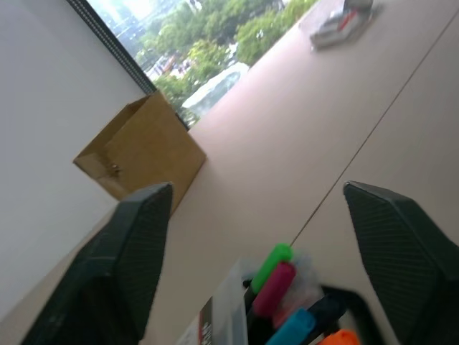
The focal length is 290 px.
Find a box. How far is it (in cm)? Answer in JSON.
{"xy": [144, 149], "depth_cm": 39.6}
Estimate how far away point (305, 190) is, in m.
0.298
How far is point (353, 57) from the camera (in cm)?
44.4
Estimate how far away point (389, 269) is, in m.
0.075
